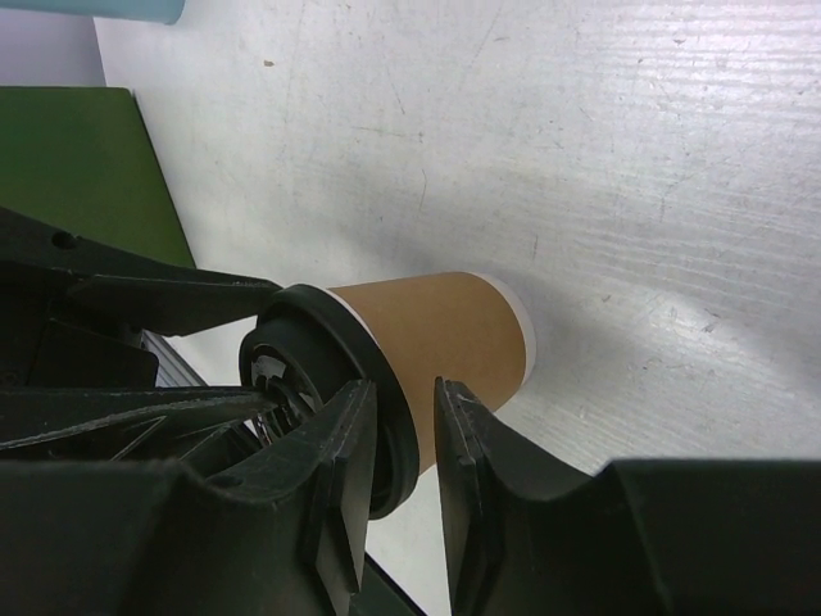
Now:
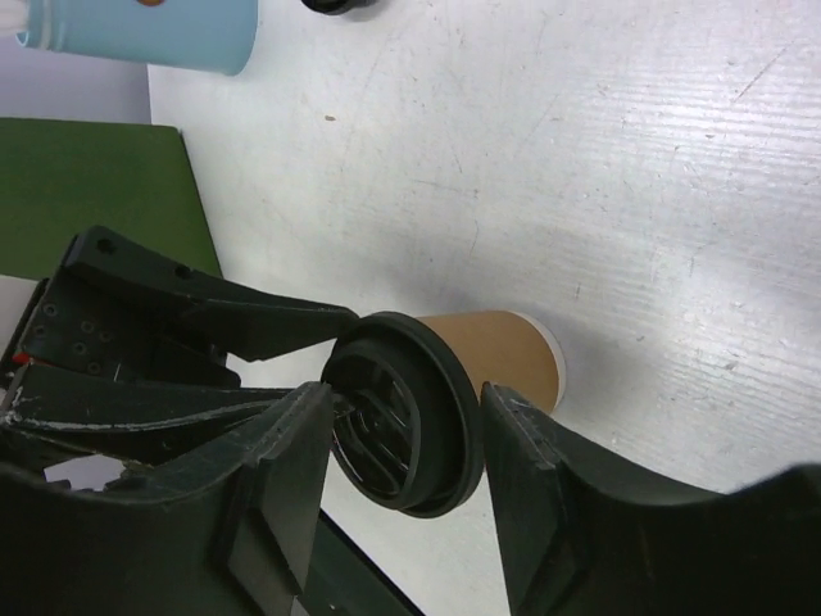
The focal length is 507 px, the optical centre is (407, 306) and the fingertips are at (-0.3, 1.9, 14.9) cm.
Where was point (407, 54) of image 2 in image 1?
out of view
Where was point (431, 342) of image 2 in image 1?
[338, 321]
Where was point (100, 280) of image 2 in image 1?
out of view
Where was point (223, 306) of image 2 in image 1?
[115, 281]
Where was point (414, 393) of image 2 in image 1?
[317, 383]
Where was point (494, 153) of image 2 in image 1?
[436, 87]
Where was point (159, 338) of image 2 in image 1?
[47, 321]
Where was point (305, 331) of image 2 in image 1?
[221, 307]
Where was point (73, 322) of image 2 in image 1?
out of view
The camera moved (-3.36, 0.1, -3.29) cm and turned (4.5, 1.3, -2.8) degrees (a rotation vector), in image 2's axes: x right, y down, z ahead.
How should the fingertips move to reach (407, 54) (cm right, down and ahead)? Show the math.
Match in image 1: out of view, so can't triangulate
Depth: about 30.0 cm
Right of the camera = (x - centre x) * depth / focal length = (407 - 407) * 30.0 / 507 = 0.0 cm
Down from the camera = (y - centre y) * depth / focal length = (54 - 306) * 30.0 / 507 = -14.9 cm
From the fingertips = (right, down, depth) - fingertips = (0.0, -14.9, 30.0) - (-0.3, 1.9, 14.9) = (0.3, -16.8, 15.1) cm
Between the fingers? no
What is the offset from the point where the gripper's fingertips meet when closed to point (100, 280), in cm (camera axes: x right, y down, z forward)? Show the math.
Match in image 1: out of view, so can't triangulate
Depth: about 21.2 cm
Right of the camera: about -13.0 cm
Down from the camera: about -1.1 cm
From the fingertips = (right, down, depth) - fingertips = (-13.0, -1.1, 21.2) - (-0.3, 1.9, 14.9) = (-12.7, -3.0, 6.3) cm
Between the fingers? no
